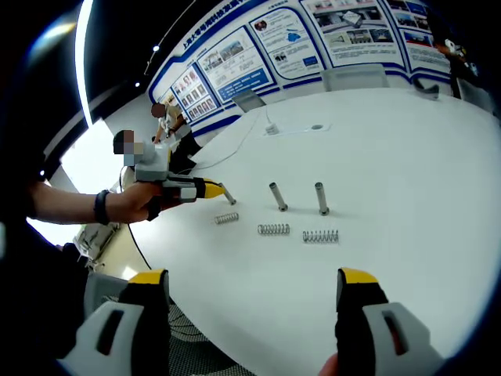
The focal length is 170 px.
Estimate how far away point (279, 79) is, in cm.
185.7
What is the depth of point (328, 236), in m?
0.203
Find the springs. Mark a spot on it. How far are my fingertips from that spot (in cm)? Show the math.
Where the fingertips would meet: at (258, 269), depth ~ 12.5 cm
Springs: at (273, 229), depth ~ 26.1 cm
Ahead = object depth - fingertip depth = 26.1 - 12.5 = 13.6 cm
Right of the fingertips ~ 2.8 cm
Down from the fingertips ~ -0.6 cm
Total distance = sqrt(ahead**2 + right**2 + down**2) = sqrt(13.6**2 + 2.8**2 + (-0.6)**2) = 13.9 cm
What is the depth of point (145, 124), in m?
3.612
